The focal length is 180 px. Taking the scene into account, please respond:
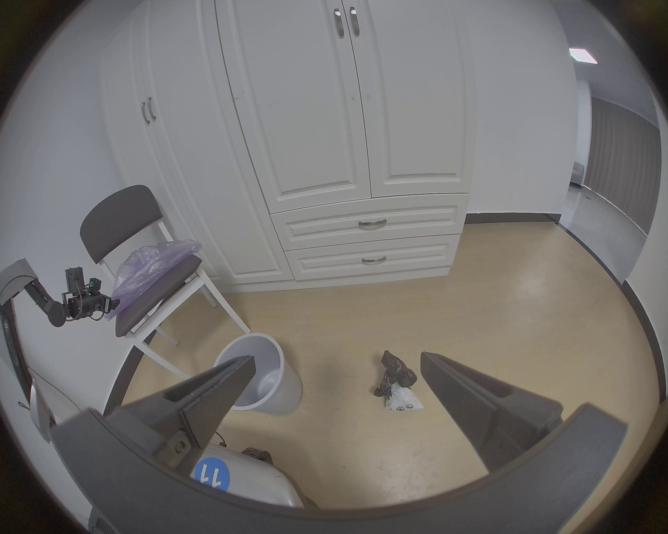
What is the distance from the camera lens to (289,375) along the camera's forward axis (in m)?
0.465

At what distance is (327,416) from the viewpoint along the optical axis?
48.5 centimetres

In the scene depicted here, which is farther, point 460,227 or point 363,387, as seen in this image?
point 460,227

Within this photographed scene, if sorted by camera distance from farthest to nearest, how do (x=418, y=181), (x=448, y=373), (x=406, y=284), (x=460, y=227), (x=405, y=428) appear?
(x=406, y=284)
(x=460, y=227)
(x=418, y=181)
(x=405, y=428)
(x=448, y=373)

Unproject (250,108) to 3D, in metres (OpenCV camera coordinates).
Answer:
(-0.269, -0.511, 0.431)

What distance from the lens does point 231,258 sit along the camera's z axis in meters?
0.844

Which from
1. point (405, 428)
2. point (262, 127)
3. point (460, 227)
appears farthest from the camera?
point (460, 227)

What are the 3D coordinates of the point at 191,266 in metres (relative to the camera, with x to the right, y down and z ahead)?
(-0.480, -0.005, 0.509)

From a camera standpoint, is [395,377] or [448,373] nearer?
[448,373]

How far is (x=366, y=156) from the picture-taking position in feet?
1.750

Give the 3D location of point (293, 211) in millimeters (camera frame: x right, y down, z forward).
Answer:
(-156, -215, 673)

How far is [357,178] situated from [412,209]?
241mm

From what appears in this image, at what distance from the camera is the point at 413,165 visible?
537mm

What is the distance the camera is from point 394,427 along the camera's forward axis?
1.391ft

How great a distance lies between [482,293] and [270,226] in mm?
1039

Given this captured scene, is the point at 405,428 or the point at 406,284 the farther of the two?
the point at 406,284

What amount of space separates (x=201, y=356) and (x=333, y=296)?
29.04 inches

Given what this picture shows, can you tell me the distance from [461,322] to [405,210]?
52.1cm

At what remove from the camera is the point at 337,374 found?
59.6 cm

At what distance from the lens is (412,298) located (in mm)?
800

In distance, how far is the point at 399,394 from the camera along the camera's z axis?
447mm

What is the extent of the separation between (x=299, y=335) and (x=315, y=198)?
56.9cm

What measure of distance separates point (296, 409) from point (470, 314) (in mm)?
790
